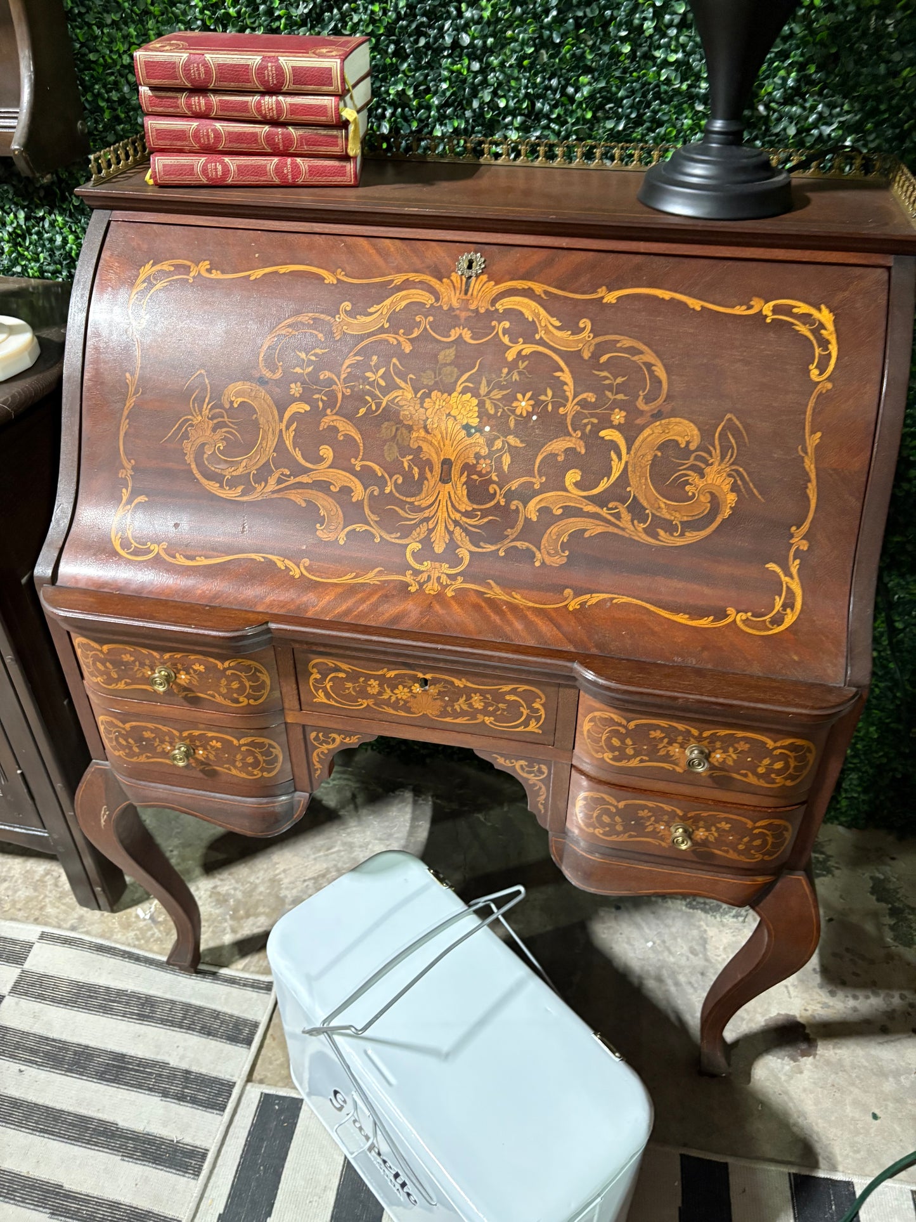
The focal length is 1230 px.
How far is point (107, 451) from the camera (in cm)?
132.5
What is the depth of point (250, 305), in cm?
129.5
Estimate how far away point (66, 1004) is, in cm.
159.5
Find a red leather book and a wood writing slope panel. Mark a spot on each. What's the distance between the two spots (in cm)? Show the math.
Red leather book: pixel (255, 104), depth: about 126.3 cm
Wood writing slope panel: pixel (482, 441), depth: about 125.4 cm
Difference in the image plane: about 41.8 cm
Depth difference = 126.3 - 125.4 = 0.9 cm
Total distance = sqrt(difference in the image plane^2 + depth difference^2) = sqrt(41.8^2 + 0.9^2) = 41.8 cm
